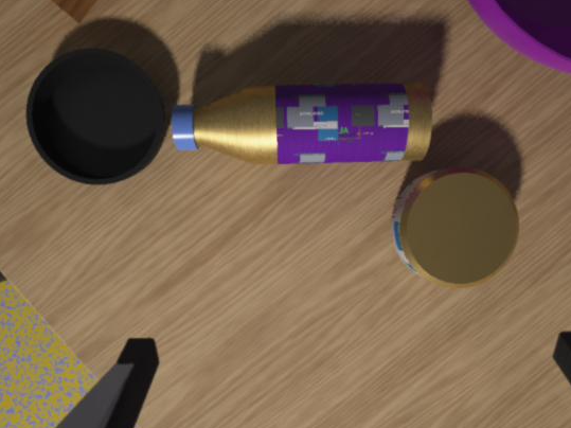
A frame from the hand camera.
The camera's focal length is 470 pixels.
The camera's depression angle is 87°.
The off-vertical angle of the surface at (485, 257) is 90°.
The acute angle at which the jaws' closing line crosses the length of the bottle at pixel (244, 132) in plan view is 0°.
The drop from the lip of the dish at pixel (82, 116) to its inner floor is 18mm.
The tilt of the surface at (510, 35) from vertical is 10°.
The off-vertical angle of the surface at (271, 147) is 49°.
